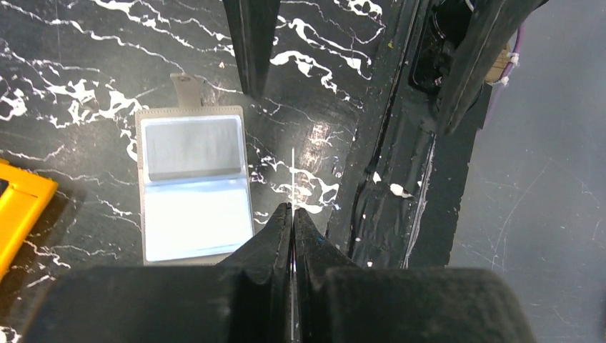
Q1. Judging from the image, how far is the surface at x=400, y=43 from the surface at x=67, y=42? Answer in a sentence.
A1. The real-world distance between the surface at x=400, y=43 and the surface at x=67, y=42 is approximately 364 millimeters.

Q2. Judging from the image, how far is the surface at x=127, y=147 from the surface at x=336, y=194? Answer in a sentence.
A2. The real-world distance between the surface at x=127, y=147 and the surface at x=336, y=194 is approximately 218 millimeters.

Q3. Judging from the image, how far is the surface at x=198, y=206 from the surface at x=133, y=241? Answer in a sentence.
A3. The real-world distance between the surface at x=198, y=206 and the surface at x=133, y=241 is approximately 68 millimeters.

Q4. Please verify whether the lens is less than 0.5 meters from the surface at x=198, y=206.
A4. Yes.

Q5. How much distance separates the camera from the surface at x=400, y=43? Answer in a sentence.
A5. In this image, the depth of the surface at x=400, y=43 is roughly 384 millimeters.

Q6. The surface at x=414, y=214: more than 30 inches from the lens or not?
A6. No.

